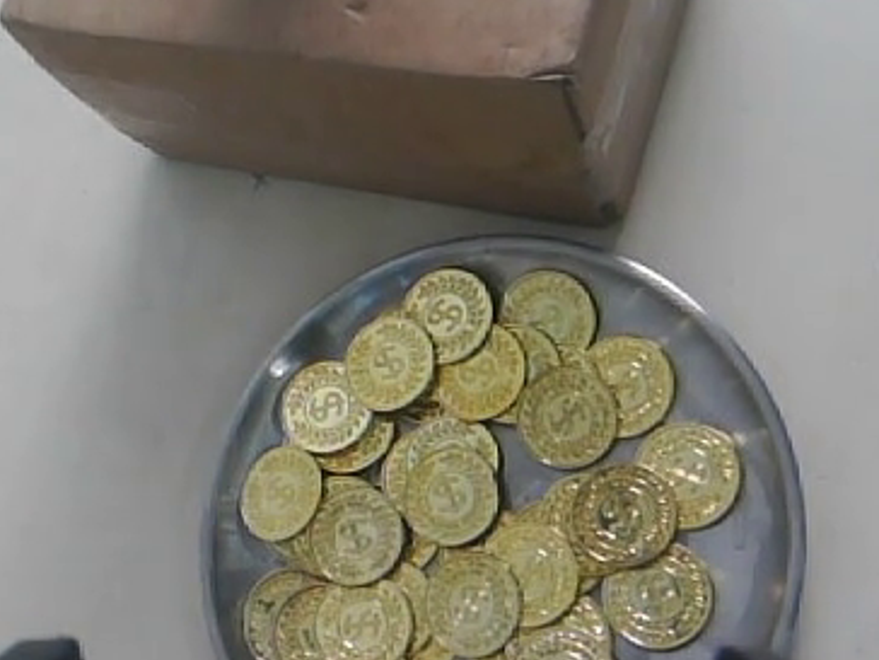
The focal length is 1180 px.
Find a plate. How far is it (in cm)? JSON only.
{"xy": [752, 552], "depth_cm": 36.8}
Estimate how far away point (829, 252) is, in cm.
38.3
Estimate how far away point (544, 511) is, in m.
0.392
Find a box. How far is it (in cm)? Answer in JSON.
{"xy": [462, 44], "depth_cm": 32.3}
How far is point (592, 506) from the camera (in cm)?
38.6
